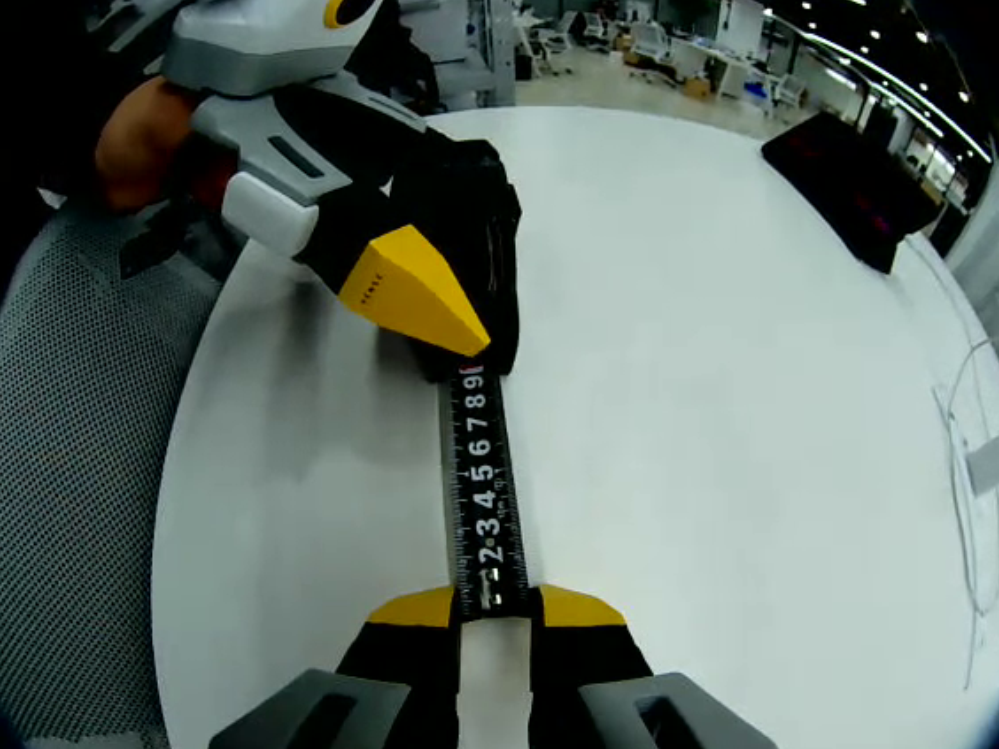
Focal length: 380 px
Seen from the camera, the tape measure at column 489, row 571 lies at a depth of 10.7 cm.
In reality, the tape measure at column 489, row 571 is 2.1 cm wide.
